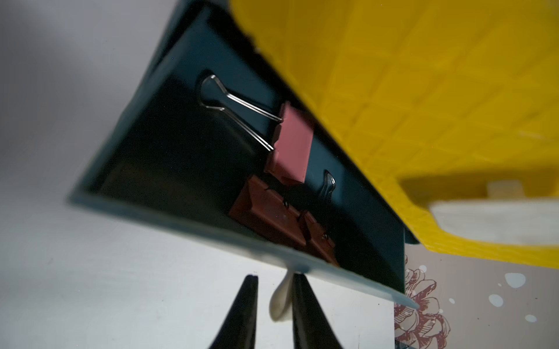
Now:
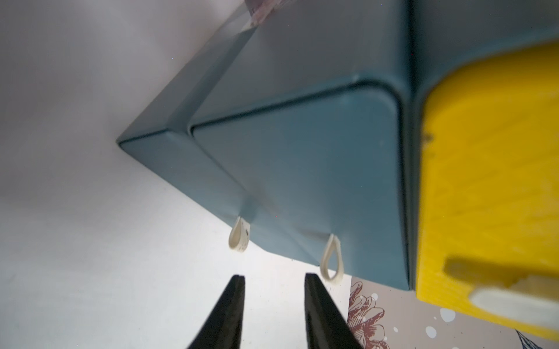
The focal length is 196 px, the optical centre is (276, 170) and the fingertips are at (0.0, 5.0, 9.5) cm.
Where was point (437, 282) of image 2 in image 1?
[421, 220]
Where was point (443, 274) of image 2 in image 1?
[417, 208]
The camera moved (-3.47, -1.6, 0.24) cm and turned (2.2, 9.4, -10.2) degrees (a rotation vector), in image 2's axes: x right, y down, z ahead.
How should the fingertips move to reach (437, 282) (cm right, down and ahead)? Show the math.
In image 1: (421, 220)
Lens distortion: small
With the camera's turn undone = (421, 220) rotated by (-2.2, -9.4, 10.2) degrees = (367, 243)
Shift in x = 367 - 437 = -70 px
Pixels from centre = 367 - 276 = 91 px
Depth = (focal length * move right - pixels from centre * move ahead) / shift = (196 * (-3.47) - 91 * 0.24) / (-70) = (-680.12 - 21.84) / (-70) = -701.96 / (-70) = 10.0 cm
Right of the camera: about 8.2 cm
Down from the camera: about 5.3 cm
Offset = (right, down, depth) - fingertips = (8.2, 5.3, 10.0) - (0.0, 5.0, 9.5) = (8.2, 0.3, 0.5) cm
Between the fingers? no
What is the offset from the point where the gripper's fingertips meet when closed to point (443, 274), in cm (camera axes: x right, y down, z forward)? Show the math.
In image 1: (417, 208)
Lens distortion: small
With the camera's turn undone = (417, 208) rotated by (-2.2, -9.4, 10.2) degrees = (366, 232)
Shift in x = 366 - 443 = -77 px
Pixels from centre = 366 - 276 = 90 px
Depth = (focal length * move right - pixels from centre * move ahead) / shift = (196 * (-3.47) - 90 * 0.24) / (-77) = (-680.12 - 21.6) / (-77) = -701.72 / (-77) = 9.1 cm
Right of the camera: about 7.8 cm
Down from the camera: about 4.6 cm
Offset = (right, down, depth) - fingertips = (7.8, 4.6, 9.1) - (0.0, 5.0, 9.5) = (7.8, -0.4, -0.4) cm
Between the fingers? no
